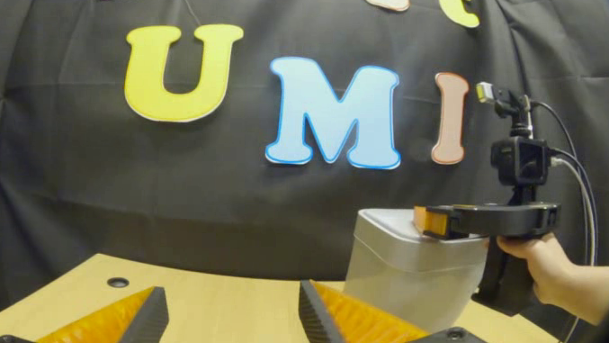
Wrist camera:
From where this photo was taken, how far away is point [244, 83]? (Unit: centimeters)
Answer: 73.5 cm
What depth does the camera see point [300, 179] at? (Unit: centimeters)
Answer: 80.0 cm
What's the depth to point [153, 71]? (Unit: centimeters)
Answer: 66.3 cm
